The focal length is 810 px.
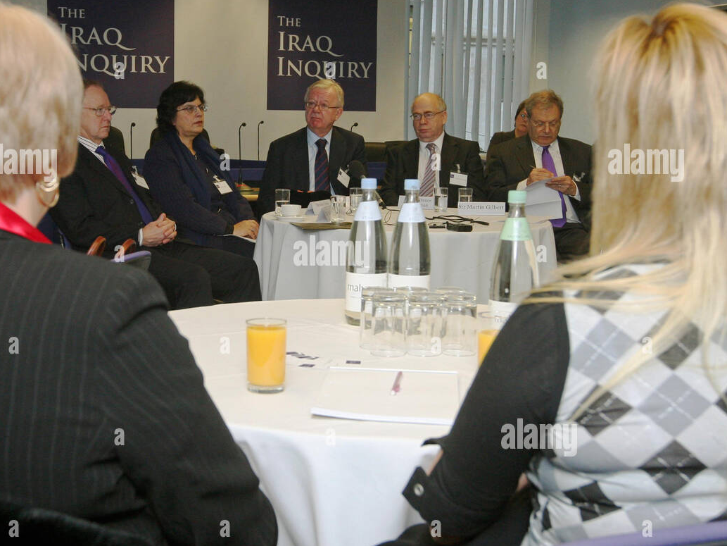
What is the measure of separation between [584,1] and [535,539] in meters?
9.35

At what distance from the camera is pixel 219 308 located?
2138 millimetres

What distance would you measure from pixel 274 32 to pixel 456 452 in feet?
26.7

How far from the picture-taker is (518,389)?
0.93m

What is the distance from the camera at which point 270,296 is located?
13.8ft

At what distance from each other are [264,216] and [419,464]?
3344 mm

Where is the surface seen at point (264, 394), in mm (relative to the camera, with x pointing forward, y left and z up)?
(1460, 180, -220)

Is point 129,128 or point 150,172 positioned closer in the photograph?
point 150,172

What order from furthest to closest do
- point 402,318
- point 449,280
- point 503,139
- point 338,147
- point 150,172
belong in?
point 503,139 → point 338,147 → point 150,172 → point 449,280 → point 402,318

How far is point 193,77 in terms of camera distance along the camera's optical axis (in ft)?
27.6

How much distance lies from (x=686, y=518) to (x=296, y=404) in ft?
2.22

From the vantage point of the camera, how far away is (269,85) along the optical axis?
861cm

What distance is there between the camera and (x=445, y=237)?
3.89m

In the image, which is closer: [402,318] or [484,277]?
[402,318]

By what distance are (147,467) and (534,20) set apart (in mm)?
9911

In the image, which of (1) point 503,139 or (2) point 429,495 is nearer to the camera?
(2) point 429,495

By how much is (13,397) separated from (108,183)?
10.8ft

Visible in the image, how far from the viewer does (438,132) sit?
5.77 metres

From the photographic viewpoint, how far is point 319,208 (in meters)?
4.66

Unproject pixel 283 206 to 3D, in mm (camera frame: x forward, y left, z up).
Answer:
(4462, 442, 364)

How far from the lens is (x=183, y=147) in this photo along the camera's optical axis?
4.80 meters

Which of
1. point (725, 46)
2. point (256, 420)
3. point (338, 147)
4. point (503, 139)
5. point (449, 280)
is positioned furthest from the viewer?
point (503, 139)

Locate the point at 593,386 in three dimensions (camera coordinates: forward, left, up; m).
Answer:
(0.92, -0.26, -0.13)
